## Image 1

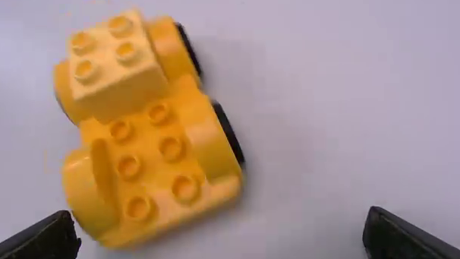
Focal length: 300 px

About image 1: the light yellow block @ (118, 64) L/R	left
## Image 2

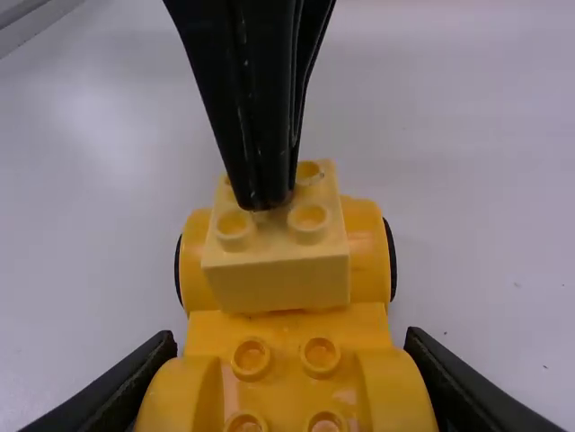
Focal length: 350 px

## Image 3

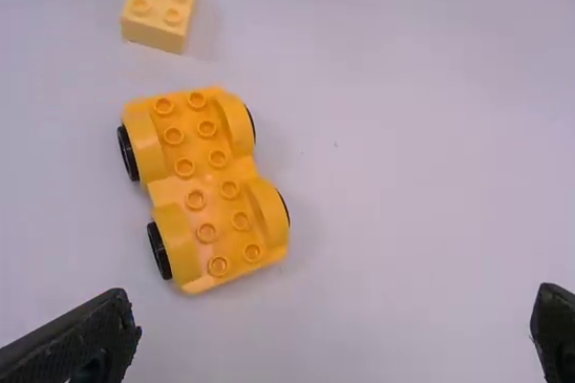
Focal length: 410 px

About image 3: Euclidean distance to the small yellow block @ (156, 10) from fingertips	18.8 cm
